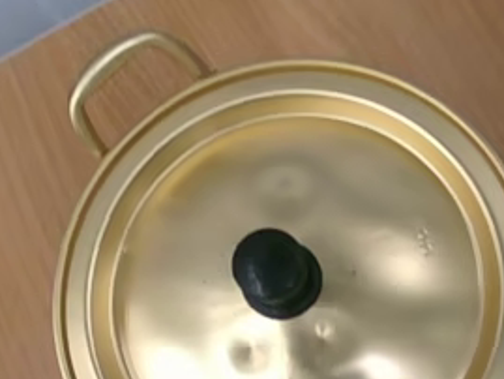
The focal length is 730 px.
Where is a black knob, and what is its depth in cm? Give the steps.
Pixel: (276, 271)
Edges: (242, 241), (308, 307)
Apparent span = √((308 - 242)² + (307 - 241)²) = 93 px
Real span ≈ 3.1 cm
Depth = focal length × real span / apparent span = 730 × 3.1 / 93 = 24.3 cm
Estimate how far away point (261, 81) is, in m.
0.263
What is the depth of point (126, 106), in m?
0.408
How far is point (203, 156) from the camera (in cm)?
26.8
